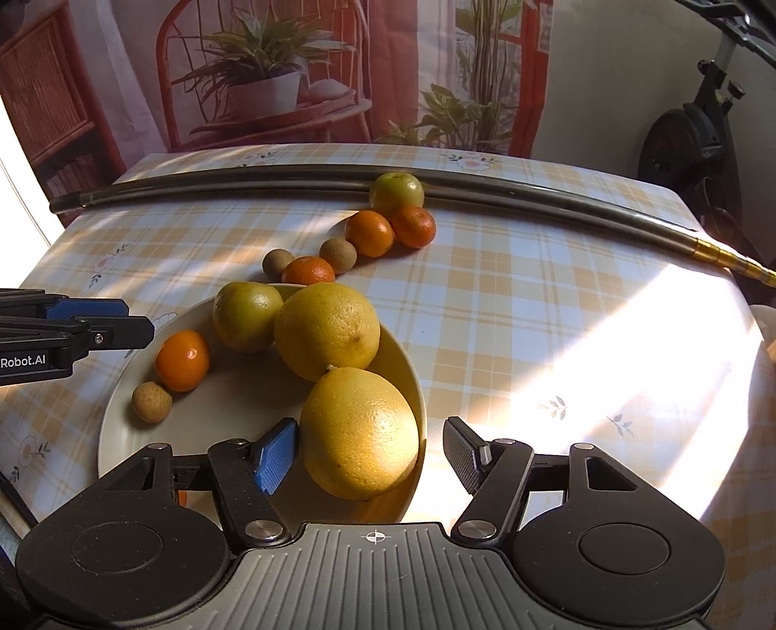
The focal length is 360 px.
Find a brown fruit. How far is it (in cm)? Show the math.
Pixel: (338, 252)
Edge pixels: (326, 240), (352, 267)
Size in pixels = sqrt((352 - 326)^2 + (267 - 240)^2) = 37 px
Real size: about 2.9 cm
Distance from the camera = focal length * real size / size in pixels = 360 * 2.9 / 37 = 28.2 cm
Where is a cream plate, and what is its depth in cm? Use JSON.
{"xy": [246, 392], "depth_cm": 21.5}
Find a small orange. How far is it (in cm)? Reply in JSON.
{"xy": [182, 364], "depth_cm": 19.9}
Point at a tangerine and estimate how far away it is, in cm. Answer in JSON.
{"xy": [413, 224], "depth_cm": 26.9}
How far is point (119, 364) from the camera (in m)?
0.240
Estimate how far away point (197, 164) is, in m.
0.450
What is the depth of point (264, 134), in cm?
63.0
